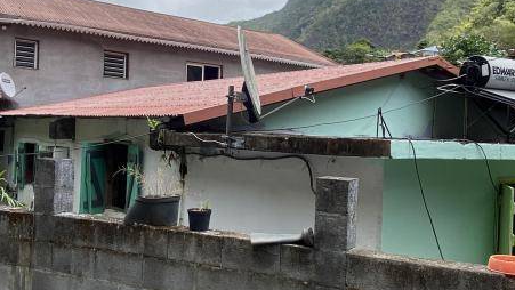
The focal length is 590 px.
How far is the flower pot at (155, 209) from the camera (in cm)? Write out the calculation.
Opposite edges: (126, 213), (179, 213)
Real size: about 38.1 cm
Size in the image = 179 - 126 = 53 px
Distance = focal length * real size / size in the image = 590 * 38.1 / 53 = 424.1 cm
